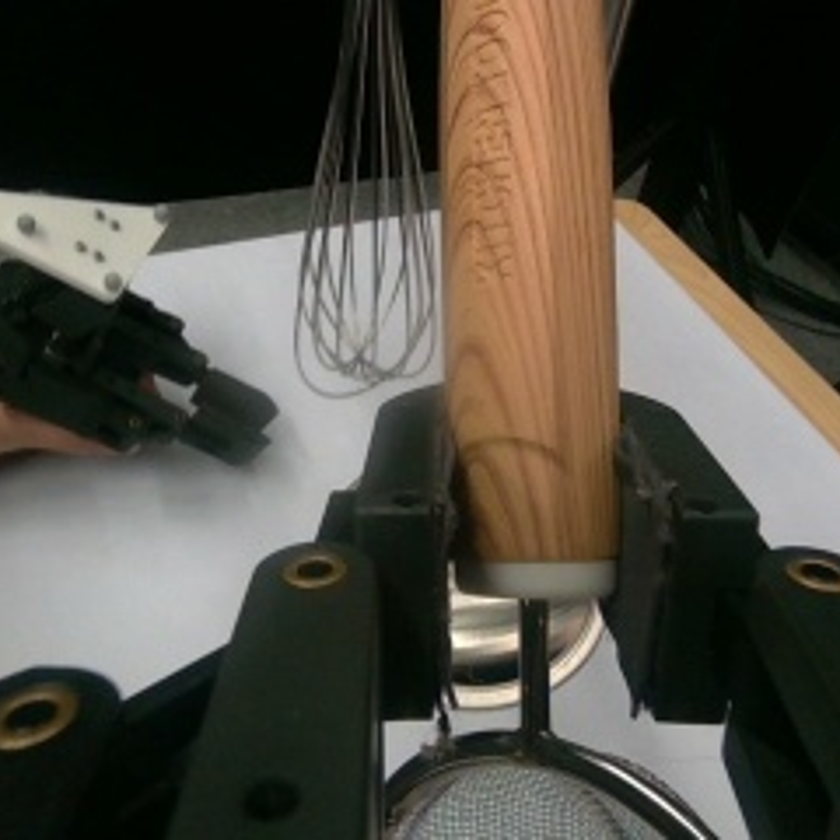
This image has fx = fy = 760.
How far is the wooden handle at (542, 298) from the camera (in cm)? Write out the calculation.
Physical span ≈ 2.1 cm
Endpoints: (444, 300), (612, 297)
Span in pixels = √((612 − 444)² + (300 − 297)²) = 168 px
Distance from the camera = focal length × physical span ÷ span in pixels = 760 × 2.1 ÷ 168 = 9.5 cm
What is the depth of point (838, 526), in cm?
42.6
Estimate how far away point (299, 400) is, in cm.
44.3
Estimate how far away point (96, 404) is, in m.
0.329
